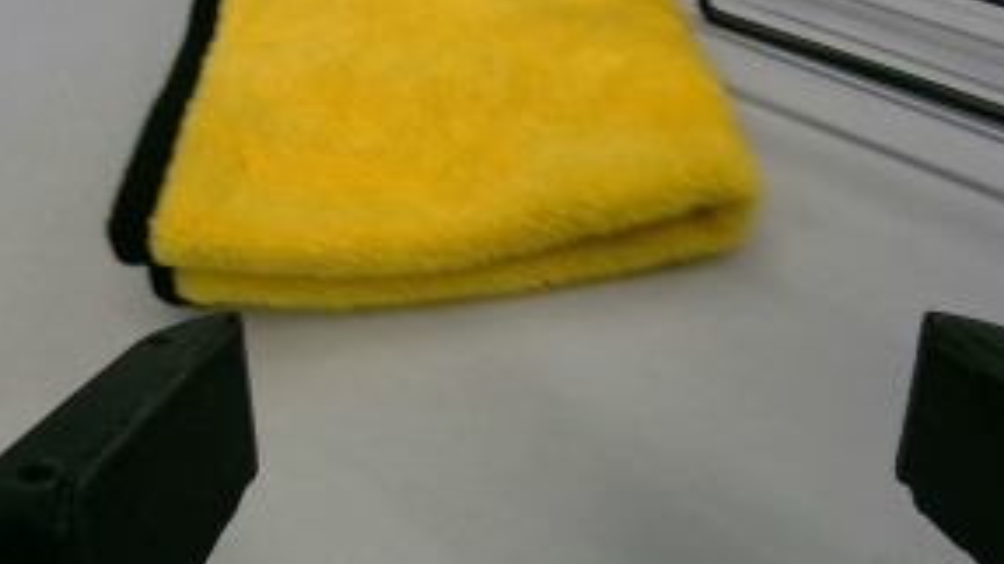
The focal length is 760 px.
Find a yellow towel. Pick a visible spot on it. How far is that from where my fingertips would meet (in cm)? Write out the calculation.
Where the fingertips would meet: pixel (566, 337), depth ≈ 11.2 cm
Yellow towel: pixel (442, 131), depth ≈ 19.5 cm
Ahead = object depth - fingertip depth = 19.5 - 11.2 = 8.3 cm
Right of the fingertips ≈ -2.5 cm
Down from the fingertips ≈ -4.8 cm
Distance = √(ahead² + right² + down²) = √(8.3² + (-2.5)² + (-4.8)²) = 9.9 cm
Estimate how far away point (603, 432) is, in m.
0.162
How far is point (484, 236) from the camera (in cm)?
17.4
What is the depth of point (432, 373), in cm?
17.5
